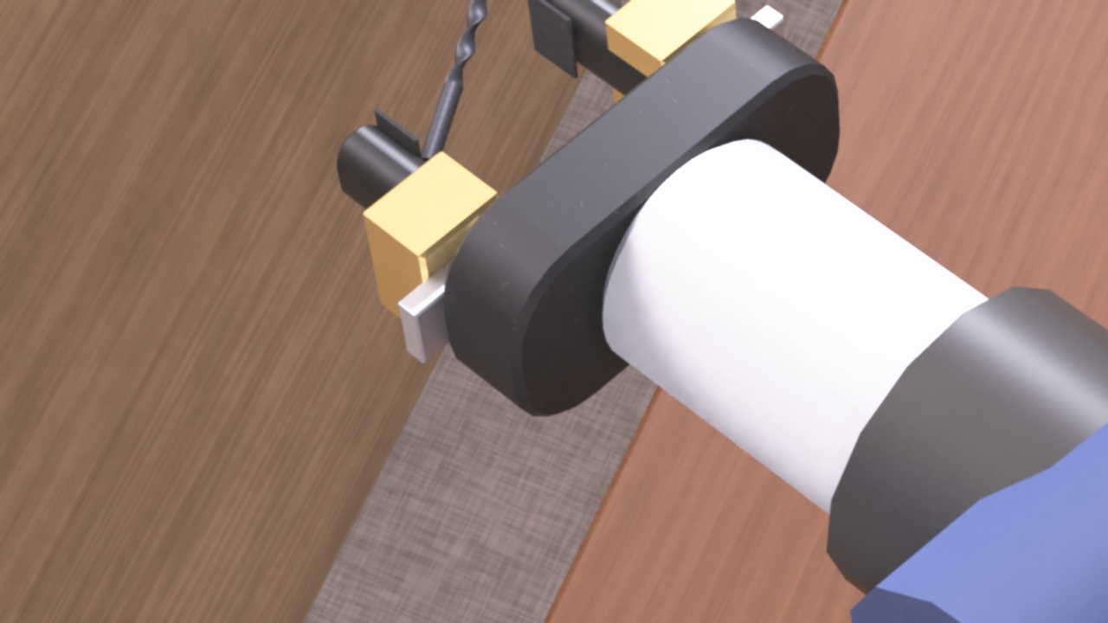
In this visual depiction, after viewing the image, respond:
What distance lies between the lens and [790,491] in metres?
1.086

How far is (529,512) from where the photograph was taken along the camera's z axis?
6.604ft

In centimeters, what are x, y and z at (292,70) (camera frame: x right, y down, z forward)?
(-10.4, -9.5, 157.0)

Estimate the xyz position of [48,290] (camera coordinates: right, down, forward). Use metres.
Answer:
(-0.176, -0.007, 1.378)

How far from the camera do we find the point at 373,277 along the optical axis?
6.041 ft

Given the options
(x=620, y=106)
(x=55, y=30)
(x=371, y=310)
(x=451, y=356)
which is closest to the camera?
(x=620, y=106)

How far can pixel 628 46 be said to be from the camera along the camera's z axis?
90.1 cm

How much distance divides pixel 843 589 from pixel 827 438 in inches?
9.89

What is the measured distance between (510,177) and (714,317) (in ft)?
3.970

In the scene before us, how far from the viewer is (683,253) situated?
2.782 ft

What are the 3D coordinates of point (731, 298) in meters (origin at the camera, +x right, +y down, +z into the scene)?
(0.037, -0.003, 0.841)

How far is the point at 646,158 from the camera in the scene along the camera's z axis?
862mm

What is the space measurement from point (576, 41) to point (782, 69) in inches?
2.43

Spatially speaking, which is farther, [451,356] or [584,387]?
[451,356]

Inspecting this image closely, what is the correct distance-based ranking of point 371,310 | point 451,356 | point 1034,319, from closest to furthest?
1. point 1034,319
2. point 371,310
3. point 451,356

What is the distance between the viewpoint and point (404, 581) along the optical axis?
1.995 m

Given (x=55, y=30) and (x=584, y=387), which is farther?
(x=55, y=30)

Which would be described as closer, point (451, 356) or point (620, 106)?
point (620, 106)

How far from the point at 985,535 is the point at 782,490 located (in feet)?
1.004

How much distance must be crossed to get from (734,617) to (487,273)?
241 millimetres

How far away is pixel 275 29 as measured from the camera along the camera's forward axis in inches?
60.07

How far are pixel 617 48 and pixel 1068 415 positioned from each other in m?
0.162

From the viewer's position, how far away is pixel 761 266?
840 millimetres
